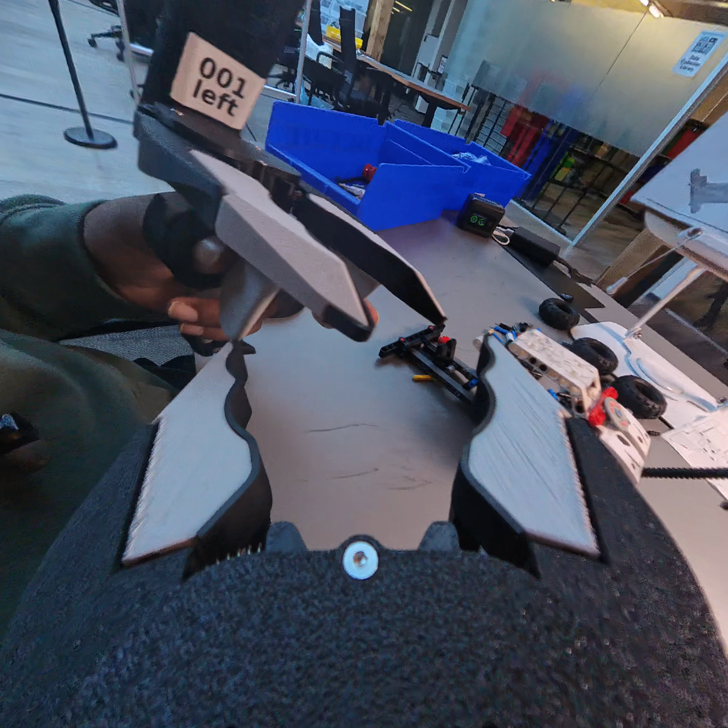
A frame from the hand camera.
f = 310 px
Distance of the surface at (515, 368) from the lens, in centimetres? 11 centimetres
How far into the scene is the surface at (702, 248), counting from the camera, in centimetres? 34 centimetres
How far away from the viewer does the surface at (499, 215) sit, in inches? 24 inches
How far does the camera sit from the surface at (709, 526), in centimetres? 28 centimetres
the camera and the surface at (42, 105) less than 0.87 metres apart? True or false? False
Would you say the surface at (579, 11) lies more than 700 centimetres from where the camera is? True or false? False
